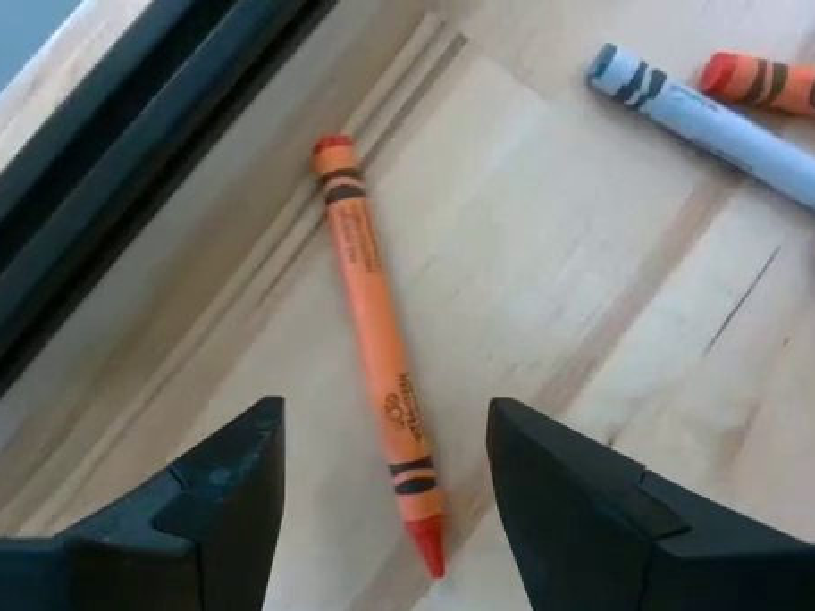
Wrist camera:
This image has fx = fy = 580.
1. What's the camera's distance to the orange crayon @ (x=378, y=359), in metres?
0.115 m or so.
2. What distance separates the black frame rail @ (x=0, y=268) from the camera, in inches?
Maybe 3.9 in.
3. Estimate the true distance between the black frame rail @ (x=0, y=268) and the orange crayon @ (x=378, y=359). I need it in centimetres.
Roughly 7.0 cm in a straight line.
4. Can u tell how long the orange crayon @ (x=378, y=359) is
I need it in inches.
3.6 in.
